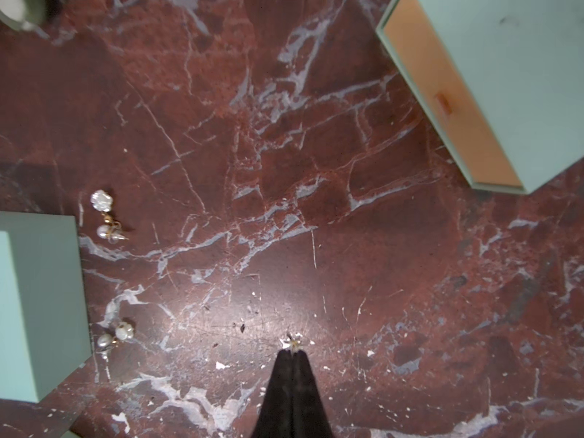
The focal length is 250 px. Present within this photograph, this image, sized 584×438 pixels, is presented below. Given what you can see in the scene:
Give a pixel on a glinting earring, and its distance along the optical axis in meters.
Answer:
[292, 342], 0.159 meters

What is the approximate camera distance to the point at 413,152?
0.439ft

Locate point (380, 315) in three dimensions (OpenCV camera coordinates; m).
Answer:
(0.055, 0.056, 0.153)

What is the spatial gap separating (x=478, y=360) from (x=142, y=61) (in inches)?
10.09

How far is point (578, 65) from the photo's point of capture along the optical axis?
3.59 inches

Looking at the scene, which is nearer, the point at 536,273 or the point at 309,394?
the point at 309,394

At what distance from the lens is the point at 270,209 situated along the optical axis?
0.144 meters

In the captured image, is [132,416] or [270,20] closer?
[270,20]

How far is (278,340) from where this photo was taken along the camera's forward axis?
0.159 meters

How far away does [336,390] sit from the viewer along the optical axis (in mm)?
164

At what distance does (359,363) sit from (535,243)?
0.121 m

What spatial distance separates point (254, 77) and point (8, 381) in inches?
7.90

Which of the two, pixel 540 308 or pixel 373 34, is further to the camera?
pixel 540 308

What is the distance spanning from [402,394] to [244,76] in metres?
0.206

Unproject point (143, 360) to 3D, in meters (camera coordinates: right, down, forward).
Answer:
(-0.102, 0.090, 0.167)

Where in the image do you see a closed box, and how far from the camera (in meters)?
(4,303), 0.121 meters

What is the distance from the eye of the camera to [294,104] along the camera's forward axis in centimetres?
13.2

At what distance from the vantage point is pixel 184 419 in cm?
17.5

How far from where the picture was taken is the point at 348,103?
13.1 centimetres
